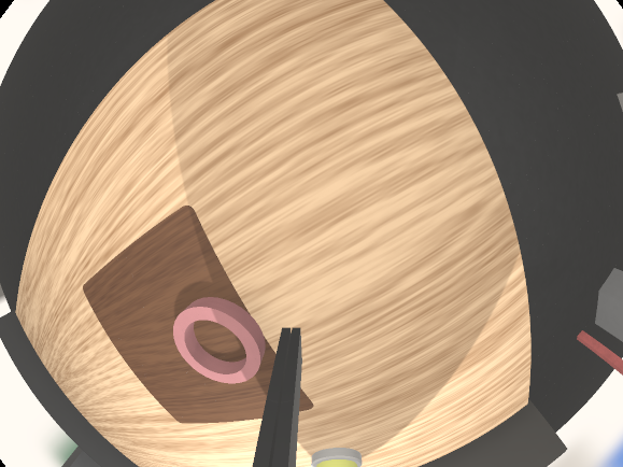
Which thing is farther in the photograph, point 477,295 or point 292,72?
point 477,295

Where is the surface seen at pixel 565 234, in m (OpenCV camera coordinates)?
(1.436, -0.009, 0.802)

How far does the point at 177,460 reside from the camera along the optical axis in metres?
0.347

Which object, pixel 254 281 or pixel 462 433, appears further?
pixel 462 433

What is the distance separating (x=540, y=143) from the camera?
29.01 inches

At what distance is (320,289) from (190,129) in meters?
0.211

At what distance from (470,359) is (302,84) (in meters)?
0.386

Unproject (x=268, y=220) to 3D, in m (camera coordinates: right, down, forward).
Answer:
(-0.040, -0.013, 0.222)

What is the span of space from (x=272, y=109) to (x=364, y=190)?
0.116m

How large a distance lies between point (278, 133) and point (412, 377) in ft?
1.053

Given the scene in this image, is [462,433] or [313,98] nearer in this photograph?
[313,98]

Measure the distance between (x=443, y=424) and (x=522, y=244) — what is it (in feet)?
3.317

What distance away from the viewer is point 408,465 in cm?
29.9

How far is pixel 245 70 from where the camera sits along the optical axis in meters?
0.196

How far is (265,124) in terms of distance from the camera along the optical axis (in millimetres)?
206

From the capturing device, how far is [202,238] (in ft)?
0.748

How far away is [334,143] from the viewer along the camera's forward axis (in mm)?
206

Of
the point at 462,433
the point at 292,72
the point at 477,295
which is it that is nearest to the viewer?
the point at 292,72

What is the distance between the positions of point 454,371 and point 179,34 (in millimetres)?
558

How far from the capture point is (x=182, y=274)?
23.7 centimetres

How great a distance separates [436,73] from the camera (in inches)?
7.28

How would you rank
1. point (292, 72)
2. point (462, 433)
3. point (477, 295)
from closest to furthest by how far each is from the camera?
point (292, 72) → point (477, 295) → point (462, 433)

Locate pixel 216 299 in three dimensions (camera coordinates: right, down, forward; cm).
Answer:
(-10.1, 7.0, 23.4)
